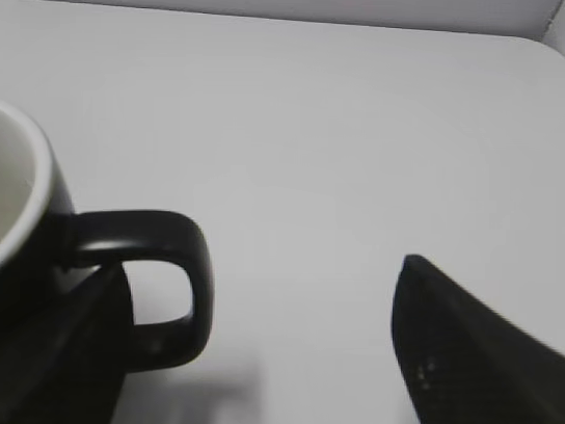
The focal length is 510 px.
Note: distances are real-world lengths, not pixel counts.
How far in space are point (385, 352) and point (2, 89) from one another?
23.1cm

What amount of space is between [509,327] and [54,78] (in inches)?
10.52

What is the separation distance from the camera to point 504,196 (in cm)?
25.1

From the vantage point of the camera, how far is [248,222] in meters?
0.218

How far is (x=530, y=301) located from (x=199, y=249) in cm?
15.1

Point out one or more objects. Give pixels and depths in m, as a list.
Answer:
- black mug (0,275): 0.084 m

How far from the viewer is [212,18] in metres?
0.354

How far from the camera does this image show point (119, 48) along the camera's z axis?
0.310 meters

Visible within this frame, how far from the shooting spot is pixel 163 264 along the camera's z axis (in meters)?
0.195

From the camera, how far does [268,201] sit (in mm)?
230

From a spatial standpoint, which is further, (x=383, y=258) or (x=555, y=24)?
(x=555, y=24)

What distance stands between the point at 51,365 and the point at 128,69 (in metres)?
0.247

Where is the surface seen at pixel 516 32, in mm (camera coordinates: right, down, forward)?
(179, -137, 393)

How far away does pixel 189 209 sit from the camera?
220 mm

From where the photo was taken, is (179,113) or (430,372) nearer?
(430,372)

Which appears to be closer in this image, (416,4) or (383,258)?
(383,258)

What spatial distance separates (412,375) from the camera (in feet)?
0.374

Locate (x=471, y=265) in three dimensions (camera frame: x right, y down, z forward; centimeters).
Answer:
(7.9, 2.2, 21.6)
